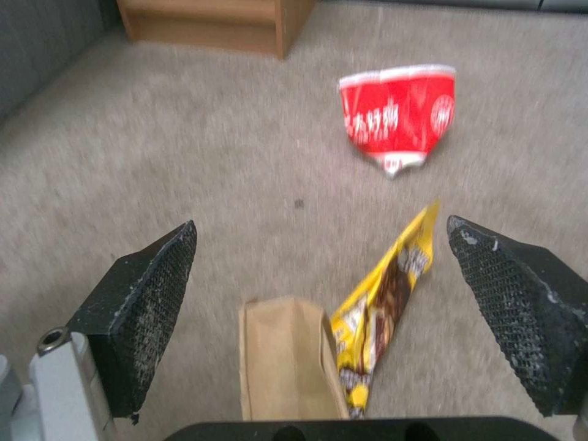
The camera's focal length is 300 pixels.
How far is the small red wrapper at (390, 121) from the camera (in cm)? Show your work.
Real size ≈ 14.6 cm
Edges: (346, 128), (453, 113)
Size in pixels = √((453 - 346)² + (128 - 113)²) = 108 px
Depth = focal length × real size / size in pixels = 300 × 14.6 / 108 = 40.6 cm
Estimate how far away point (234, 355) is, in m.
0.281
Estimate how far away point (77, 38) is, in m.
0.637
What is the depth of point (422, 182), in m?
0.395
